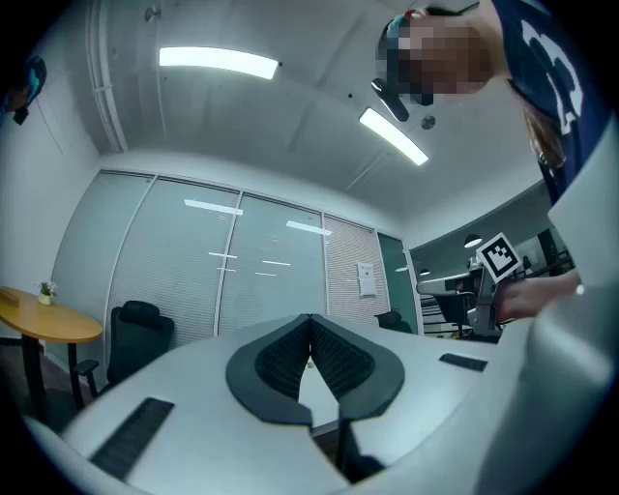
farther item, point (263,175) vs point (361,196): point (361,196)
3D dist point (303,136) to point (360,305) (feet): 8.9
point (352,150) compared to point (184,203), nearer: point (184,203)
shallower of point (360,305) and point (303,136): point (360,305)
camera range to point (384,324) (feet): 4.1
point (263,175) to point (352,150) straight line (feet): 5.5
